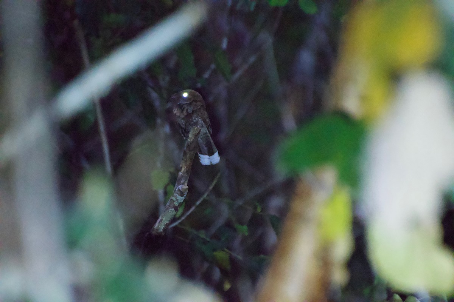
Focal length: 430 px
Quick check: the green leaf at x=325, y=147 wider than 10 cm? No
